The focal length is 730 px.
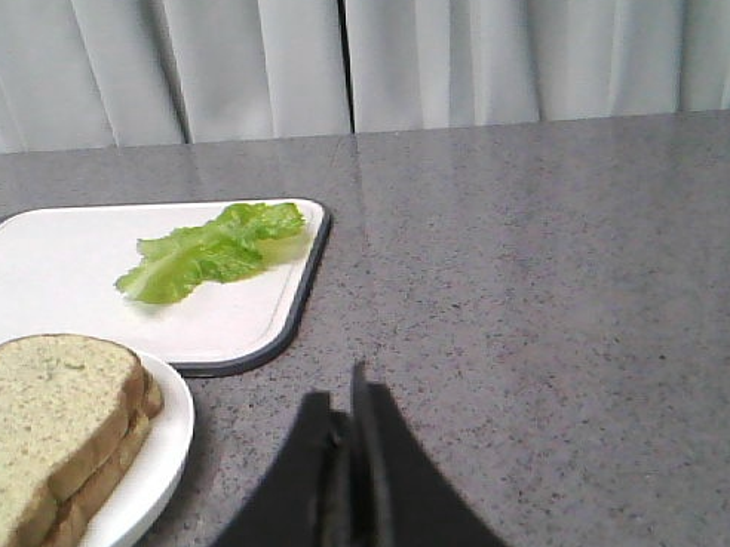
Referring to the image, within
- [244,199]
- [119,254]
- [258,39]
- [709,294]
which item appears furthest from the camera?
[258,39]

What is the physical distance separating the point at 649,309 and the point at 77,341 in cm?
34.1

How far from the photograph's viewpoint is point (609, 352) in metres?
0.428

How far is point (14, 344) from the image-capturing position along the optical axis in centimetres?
41.2

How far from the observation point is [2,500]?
312 mm

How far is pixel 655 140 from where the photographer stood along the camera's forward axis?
27.47 inches

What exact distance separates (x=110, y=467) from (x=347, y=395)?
13.1cm

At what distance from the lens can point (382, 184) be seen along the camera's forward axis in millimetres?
667

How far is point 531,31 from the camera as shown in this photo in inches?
28.88

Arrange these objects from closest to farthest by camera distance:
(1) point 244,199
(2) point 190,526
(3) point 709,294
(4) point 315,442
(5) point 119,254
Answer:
1. (4) point 315,442
2. (2) point 190,526
3. (3) point 709,294
4. (5) point 119,254
5. (1) point 244,199

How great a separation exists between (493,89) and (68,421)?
1.829 ft

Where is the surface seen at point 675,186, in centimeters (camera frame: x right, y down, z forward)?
(25.2, -7.2, 60.7)

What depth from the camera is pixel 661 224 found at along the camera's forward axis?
1.818ft

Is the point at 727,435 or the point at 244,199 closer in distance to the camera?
the point at 727,435

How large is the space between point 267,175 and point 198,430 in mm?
366

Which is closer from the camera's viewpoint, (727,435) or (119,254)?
(727,435)

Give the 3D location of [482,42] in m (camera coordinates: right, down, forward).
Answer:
(0.118, -0.233, 0.734)

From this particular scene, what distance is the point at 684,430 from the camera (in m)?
0.370

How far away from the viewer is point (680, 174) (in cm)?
62.7

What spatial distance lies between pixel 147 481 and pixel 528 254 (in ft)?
1.004

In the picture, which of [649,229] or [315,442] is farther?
[649,229]

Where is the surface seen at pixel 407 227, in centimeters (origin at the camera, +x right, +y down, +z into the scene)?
(3.4, -3.7, 58.8)

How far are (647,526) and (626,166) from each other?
1.317 ft
